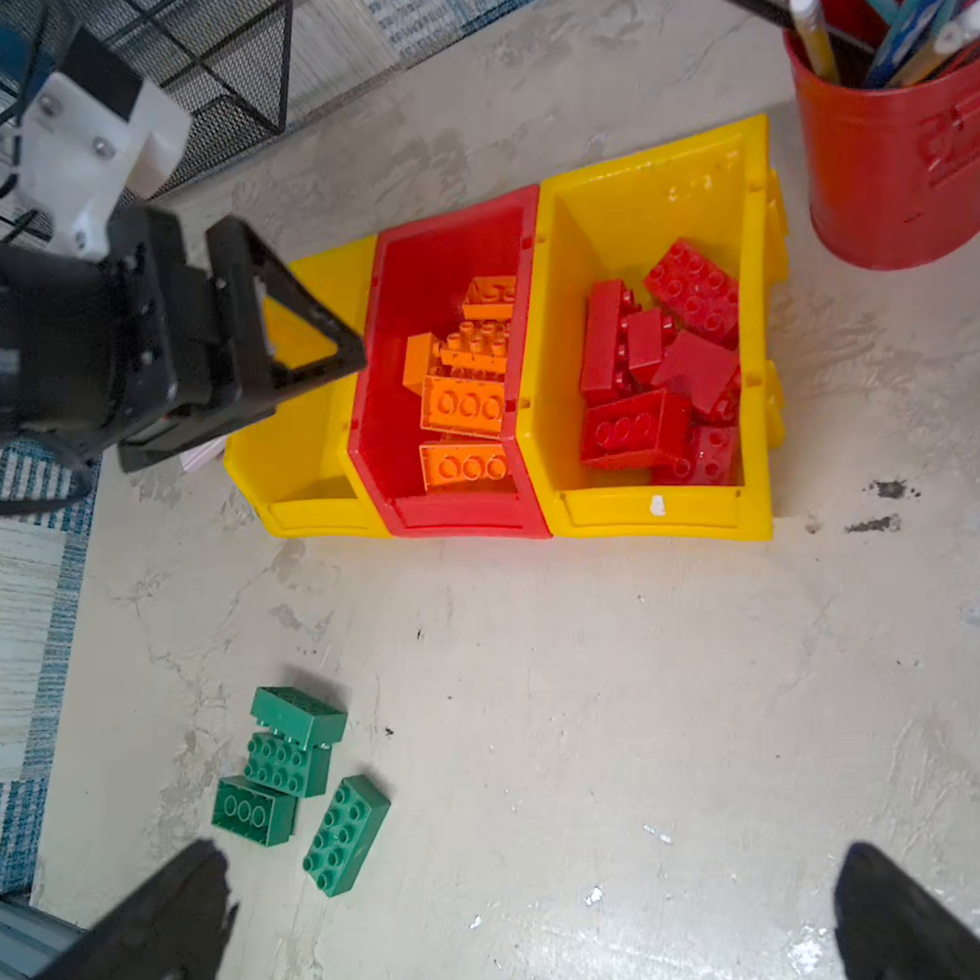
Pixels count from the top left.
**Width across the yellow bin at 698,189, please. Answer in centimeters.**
12.0 centimeters.

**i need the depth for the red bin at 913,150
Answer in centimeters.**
24.9 centimeters.

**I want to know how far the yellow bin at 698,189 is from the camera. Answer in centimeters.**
32.4 centimeters.

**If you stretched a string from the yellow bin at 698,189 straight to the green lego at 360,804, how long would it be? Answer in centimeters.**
39.5 centimeters.

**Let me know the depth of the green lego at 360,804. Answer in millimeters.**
404 millimeters.

